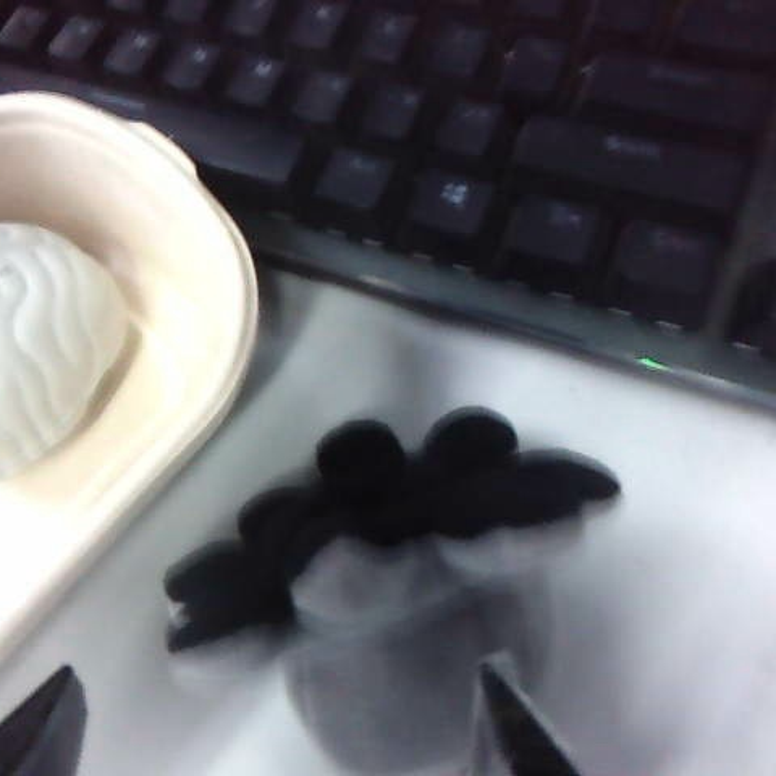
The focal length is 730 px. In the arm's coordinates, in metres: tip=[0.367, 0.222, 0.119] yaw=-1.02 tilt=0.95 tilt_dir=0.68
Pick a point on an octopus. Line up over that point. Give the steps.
Octopus: at (387, 550)
Where the gripper would land: (325, 675)
Gap right in the picture ≈ 0.014 m
Gap up in the picture ≈ 0.016 m
Picture right, in the arm's axes = (cos(yaw), sin(yaw)) = (cos(-1.02), sin(-1.02)) = (0.523, -0.852)
Picture up, in the arm's axes = (-sin(yaw), cos(yaw)) = (0.852, 0.523)
Move = gap right × picture right + gap up × picture up = 0.014 × (0.523, -0.852) + 0.016 × (0.852, 0.523) = (0.021, -0.004) m
Goal = tip + move = (0.367, 0.222) + (0.021, -0.004) = (0.388, 0.218) m
Length of the move = √(0.021² + (-0.004)²) = 0.021 m
Lined up already (within 0.02 m)? 0.021 ≥ 0.02, so no
